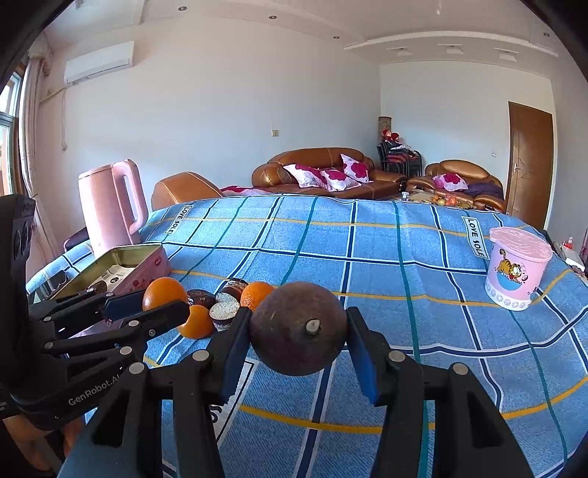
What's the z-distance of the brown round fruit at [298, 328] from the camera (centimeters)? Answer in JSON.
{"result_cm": 9.0}

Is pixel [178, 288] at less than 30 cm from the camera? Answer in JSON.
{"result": true}

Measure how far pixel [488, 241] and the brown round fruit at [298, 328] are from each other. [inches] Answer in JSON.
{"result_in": 15.6}

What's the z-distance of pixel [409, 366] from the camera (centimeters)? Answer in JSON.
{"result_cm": 6.6}

